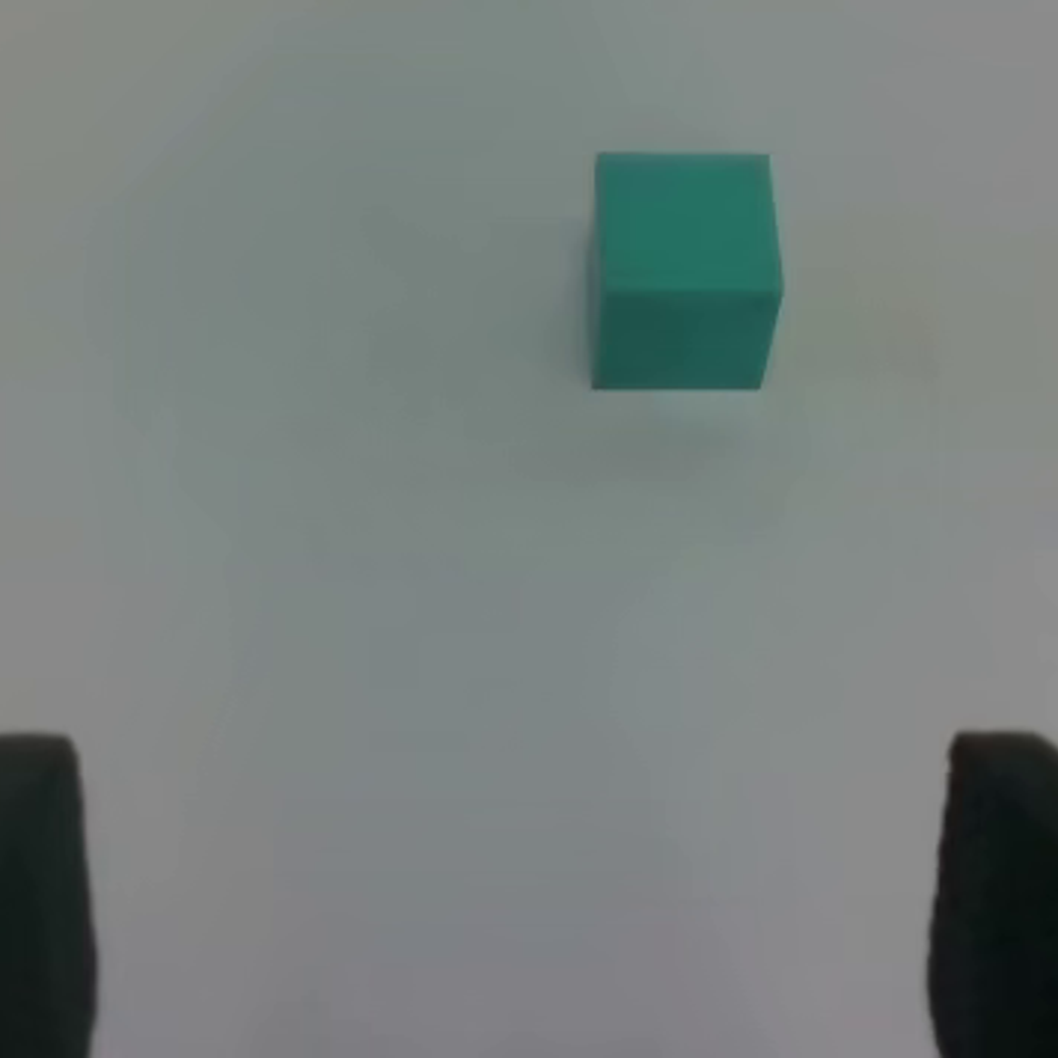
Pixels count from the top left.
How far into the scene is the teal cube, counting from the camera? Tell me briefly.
Roughly 0.398 m.
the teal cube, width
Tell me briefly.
About 0.041 m.
